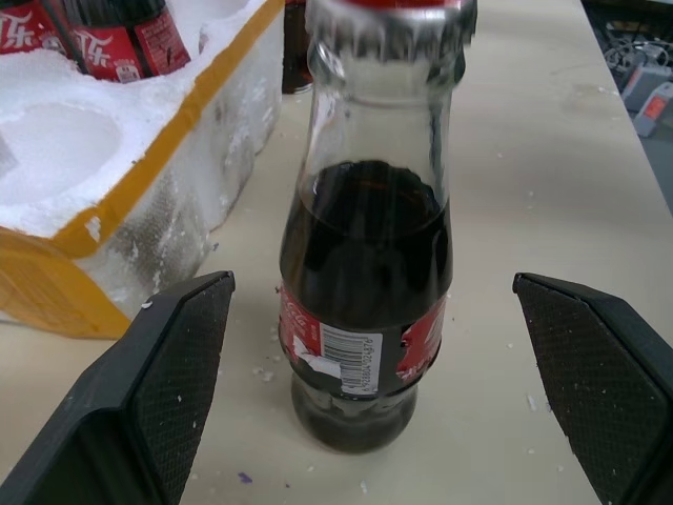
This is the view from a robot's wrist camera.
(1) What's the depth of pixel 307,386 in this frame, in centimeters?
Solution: 15.7 cm.
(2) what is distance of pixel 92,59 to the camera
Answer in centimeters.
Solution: 20.9 cm.
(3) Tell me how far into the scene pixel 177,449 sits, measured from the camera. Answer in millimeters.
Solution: 69 mm.
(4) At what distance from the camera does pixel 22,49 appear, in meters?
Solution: 0.227 m.
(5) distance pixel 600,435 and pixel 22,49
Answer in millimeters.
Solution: 306 mm.
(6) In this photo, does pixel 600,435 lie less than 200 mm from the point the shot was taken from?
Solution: Yes.
